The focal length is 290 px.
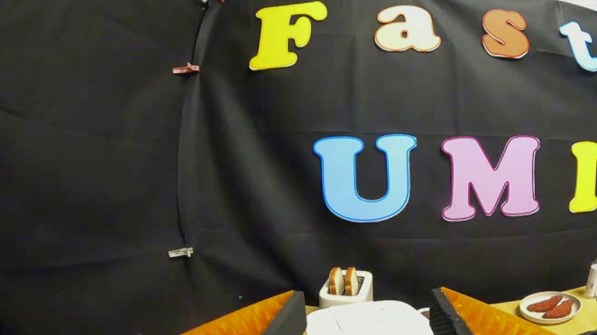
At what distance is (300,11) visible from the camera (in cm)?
96.2

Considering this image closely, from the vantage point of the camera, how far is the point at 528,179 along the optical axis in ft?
2.254

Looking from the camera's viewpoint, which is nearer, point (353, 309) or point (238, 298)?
point (353, 309)

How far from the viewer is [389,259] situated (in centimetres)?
85.8

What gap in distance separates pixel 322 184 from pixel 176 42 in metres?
0.840

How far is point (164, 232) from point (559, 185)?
1.319m

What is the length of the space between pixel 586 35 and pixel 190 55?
63.72 inches

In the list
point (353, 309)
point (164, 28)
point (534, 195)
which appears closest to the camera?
point (353, 309)

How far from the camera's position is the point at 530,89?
691 millimetres

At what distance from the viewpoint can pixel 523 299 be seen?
0.599 metres

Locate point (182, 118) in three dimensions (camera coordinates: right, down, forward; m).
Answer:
(-0.447, -0.203, 1.020)

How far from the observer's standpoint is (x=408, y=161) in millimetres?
851

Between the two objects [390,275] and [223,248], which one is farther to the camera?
[223,248]

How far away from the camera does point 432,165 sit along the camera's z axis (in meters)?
0.825

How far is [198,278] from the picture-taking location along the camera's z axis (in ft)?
3.163

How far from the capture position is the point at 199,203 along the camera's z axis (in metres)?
1.004

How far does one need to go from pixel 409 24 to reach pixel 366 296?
39.59 inches

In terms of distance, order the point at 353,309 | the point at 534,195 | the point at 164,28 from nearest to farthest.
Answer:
1. the point at 353,309
2. the point at 534,195
3. the point at 164,28

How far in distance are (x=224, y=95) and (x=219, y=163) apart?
275 millimetres

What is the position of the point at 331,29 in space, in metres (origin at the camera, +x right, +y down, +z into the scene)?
(0.094, -0.566, 0.928)

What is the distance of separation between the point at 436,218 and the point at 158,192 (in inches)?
36.10

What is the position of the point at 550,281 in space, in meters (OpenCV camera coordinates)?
(0.800, 0.452, 0.607)

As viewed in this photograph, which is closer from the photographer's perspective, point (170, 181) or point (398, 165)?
point (398, 165)
